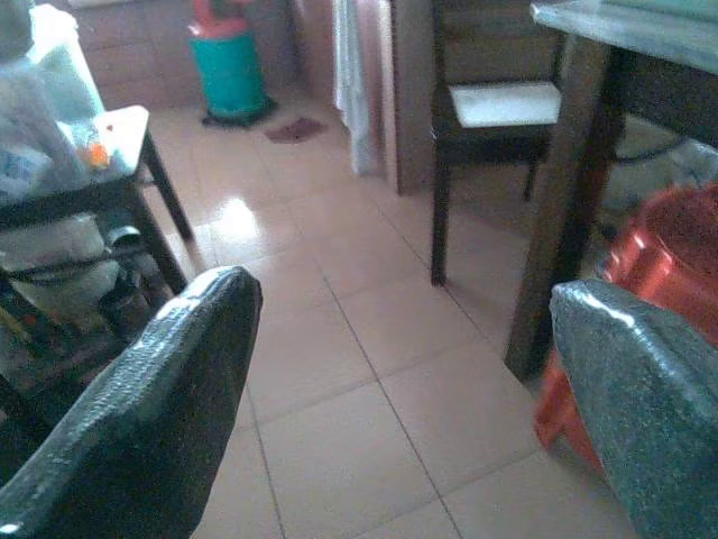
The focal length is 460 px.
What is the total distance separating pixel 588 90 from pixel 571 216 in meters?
0.179

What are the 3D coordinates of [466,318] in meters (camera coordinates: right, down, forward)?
(0.249, 0.126, 1.073)

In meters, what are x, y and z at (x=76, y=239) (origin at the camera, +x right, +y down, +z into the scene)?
(-0.678, -0.060, 1.085)

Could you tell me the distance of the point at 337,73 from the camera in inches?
56.50

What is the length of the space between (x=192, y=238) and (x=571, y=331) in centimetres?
145.7

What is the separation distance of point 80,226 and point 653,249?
45.70 inches

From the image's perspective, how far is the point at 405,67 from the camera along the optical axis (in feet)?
4.119

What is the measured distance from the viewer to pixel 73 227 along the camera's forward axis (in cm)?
106.9

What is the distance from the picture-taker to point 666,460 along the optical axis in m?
0.065

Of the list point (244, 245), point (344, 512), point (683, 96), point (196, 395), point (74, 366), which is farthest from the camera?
point (244, 245)

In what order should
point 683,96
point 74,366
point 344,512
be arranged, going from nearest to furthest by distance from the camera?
point 683,96
point 344,512
point 74,366

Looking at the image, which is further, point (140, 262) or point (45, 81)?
point (140, 262)

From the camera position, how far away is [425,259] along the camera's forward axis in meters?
1.241

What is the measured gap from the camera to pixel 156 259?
1.061 meters

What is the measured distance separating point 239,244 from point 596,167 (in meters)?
1.037

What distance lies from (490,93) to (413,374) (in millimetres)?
668

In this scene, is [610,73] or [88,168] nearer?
[610,73]

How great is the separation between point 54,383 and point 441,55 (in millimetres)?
1203

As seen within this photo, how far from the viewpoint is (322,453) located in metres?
0.870

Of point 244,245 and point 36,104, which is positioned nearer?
point 36,104

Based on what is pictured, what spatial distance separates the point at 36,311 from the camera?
1.037 meters

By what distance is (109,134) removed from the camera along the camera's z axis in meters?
1.075

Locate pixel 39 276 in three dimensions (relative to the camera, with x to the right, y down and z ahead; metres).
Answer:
(-0.743, 0.028, 1.052)
